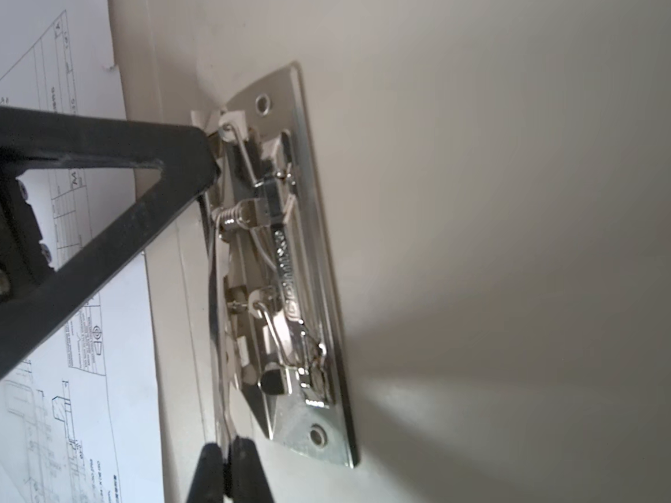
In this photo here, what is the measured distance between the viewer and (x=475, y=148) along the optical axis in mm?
88

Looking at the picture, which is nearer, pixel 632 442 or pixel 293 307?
pixel 632 442

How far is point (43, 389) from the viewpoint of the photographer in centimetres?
18.8

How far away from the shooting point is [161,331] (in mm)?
140

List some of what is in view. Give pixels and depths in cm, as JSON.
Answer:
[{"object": "metal clip", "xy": [287, 259], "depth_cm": 11.1}]

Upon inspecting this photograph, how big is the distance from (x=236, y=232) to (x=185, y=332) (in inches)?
1.78

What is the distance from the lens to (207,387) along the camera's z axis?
0.432ft

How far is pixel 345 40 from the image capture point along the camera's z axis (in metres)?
0.10

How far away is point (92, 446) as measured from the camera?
16.9 cm

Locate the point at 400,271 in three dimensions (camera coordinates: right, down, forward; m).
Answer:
(0.014, 0.005, 0.099)

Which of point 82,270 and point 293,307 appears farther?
point 293,307

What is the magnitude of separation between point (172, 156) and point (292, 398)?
0.243ft

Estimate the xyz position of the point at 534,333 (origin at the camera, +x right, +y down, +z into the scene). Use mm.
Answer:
(36, 15, 89)

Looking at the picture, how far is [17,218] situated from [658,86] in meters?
0.13

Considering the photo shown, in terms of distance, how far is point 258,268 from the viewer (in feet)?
0.38

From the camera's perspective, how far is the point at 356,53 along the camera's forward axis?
96 millimetres

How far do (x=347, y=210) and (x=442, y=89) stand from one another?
32mm
